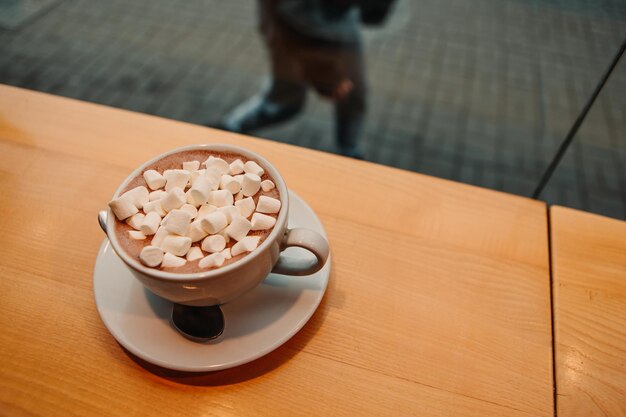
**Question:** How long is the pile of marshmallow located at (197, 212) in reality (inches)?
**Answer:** 3.9 in

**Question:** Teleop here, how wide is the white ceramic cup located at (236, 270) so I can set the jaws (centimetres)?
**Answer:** 12.4 cm

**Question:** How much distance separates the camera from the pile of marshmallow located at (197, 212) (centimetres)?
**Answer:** 42.8 cm

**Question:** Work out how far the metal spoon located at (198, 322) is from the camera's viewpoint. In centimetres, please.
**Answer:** 43.6 cm

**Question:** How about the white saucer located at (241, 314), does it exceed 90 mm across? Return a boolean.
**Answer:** true

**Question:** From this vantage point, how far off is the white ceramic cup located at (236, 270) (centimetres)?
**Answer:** 40.2 cm

